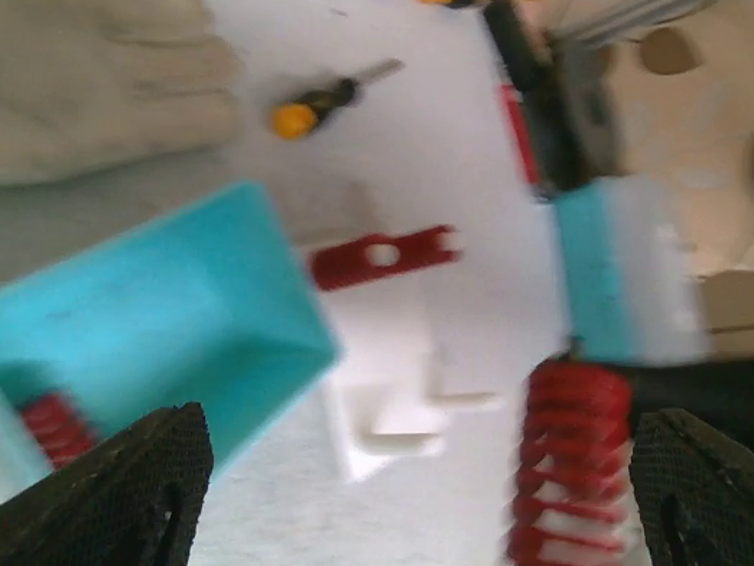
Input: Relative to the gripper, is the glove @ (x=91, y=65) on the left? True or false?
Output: true
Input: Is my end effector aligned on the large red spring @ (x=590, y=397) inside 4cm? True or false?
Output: false
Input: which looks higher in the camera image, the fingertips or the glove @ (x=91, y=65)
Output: the glove @ (x=91, y=65)
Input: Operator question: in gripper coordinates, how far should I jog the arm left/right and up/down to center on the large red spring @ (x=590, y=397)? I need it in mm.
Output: right 47mm; down 39mm
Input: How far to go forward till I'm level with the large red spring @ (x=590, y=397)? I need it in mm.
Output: 56mm
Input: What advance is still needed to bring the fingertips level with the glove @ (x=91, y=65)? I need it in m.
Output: 0.219m
